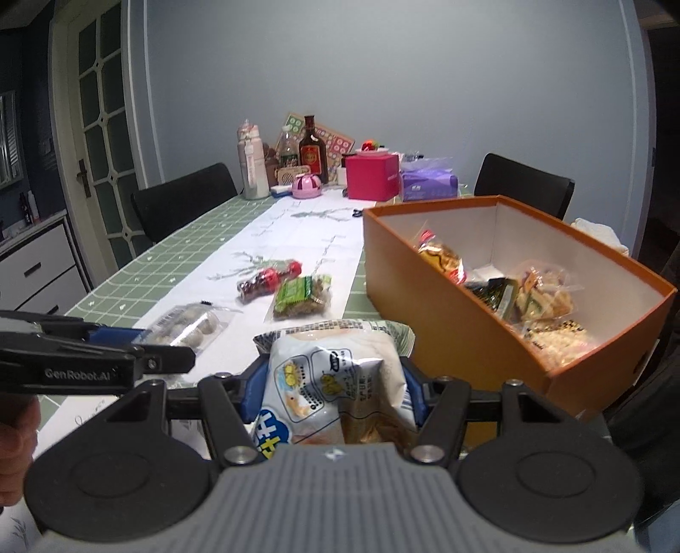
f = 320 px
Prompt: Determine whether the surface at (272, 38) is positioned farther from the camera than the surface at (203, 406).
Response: yes

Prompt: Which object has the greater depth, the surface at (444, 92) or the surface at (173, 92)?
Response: surface at (173, 92)

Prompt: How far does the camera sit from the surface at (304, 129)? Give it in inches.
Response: 41.0

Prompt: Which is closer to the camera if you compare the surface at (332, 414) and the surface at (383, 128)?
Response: surface at (332, 414)

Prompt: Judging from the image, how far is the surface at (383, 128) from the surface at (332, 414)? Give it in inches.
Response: 43.0

